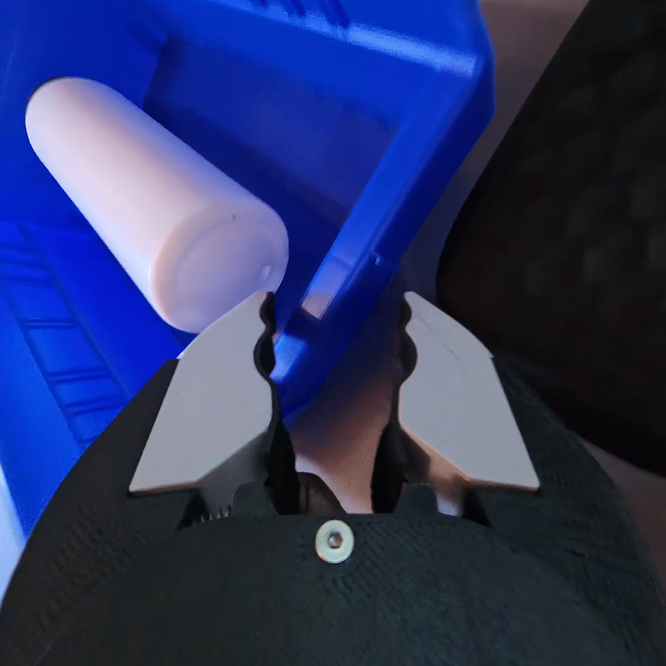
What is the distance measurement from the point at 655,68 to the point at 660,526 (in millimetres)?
145

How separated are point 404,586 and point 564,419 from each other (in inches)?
3.77

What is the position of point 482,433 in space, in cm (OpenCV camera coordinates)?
(3.3, 2.2, 7.1)

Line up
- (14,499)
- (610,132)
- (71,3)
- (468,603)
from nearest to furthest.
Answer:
(468,603), (610,132), (14,499), (71,3)

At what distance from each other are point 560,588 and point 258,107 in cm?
24.9

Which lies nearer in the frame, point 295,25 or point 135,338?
point 295,25

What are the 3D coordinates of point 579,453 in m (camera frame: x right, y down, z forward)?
(0.050, 0.024, 0.066)

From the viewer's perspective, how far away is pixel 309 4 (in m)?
0.113

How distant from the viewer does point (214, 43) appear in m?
0.206

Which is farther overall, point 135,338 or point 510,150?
point 135,338

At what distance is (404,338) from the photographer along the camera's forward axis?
0.103 m

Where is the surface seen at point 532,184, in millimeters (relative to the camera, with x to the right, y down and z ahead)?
(71, -53, 110)

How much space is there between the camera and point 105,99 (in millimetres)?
181

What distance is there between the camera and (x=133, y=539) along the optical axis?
0.055 metres

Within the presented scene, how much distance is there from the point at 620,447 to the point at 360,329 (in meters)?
0.105

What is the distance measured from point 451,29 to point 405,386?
10.3 cm

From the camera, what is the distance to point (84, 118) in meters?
0.170

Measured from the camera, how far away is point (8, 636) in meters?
0.046

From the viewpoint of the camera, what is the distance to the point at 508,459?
6.6 centimetres

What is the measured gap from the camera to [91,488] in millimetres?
63

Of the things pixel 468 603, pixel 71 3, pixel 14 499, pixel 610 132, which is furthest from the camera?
pixel 71 3

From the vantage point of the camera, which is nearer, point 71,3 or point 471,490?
point 471,490

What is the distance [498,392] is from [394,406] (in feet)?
0.088
